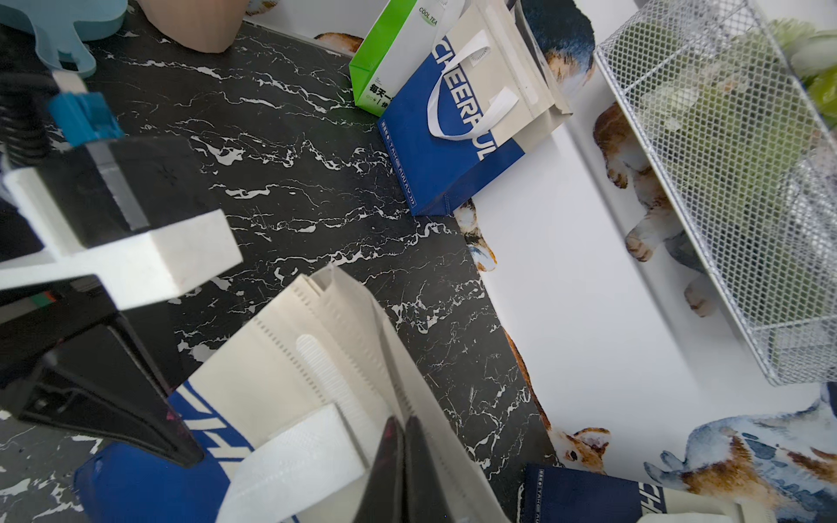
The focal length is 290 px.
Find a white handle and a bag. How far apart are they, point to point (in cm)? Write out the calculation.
White handle: at (504, 102), depth ~ 39.9 cm
Bag: at (478, 106), depth ~ 43.4 cm
Gap in the image plane ~ 3.0 cm
Depth gap = 43.4 - 39.9 = 3.5 cm
Straight-line distance = sqrt(gap in the image plane**2 + depth gap**2) = sqrt(3.0**2 + 3.5**2) = 4.6 cm
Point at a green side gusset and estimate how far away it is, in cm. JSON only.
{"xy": [376, 44], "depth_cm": 50.6}
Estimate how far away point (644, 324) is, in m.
0.460
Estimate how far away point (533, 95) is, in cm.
38.7
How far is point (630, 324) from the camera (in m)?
0.474
